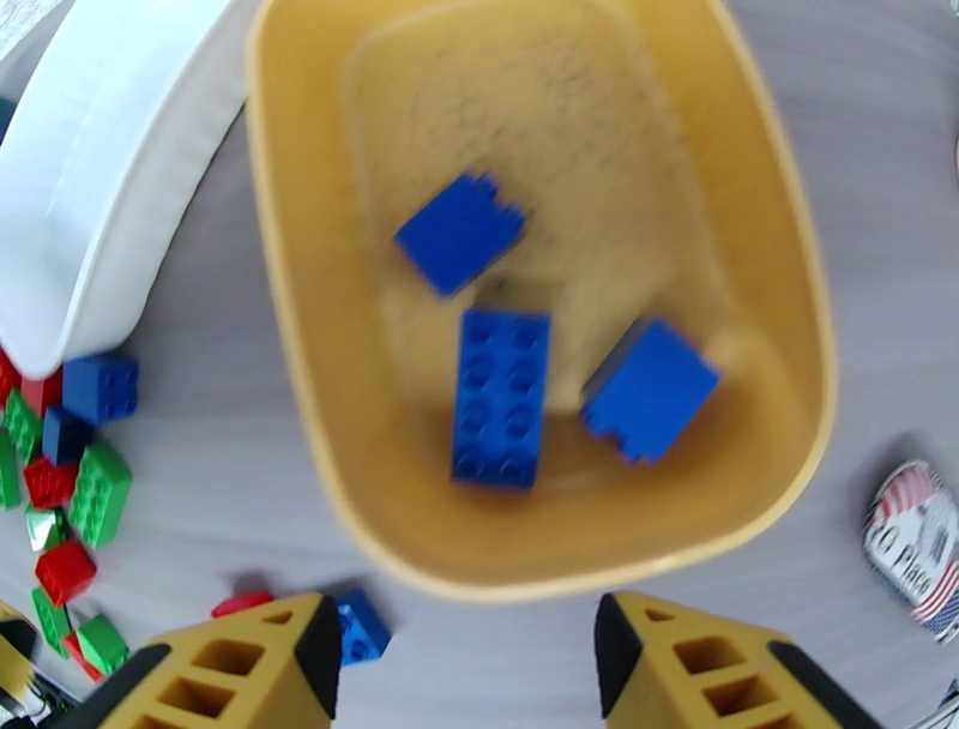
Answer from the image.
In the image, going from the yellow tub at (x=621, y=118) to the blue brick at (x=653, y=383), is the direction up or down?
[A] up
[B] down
B
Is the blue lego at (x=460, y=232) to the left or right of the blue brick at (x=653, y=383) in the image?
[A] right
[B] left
B
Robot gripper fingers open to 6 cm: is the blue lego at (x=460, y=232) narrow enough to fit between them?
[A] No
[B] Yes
B
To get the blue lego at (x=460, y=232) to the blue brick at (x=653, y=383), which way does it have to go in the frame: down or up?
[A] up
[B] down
B
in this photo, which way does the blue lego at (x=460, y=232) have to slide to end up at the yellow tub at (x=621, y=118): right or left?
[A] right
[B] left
A
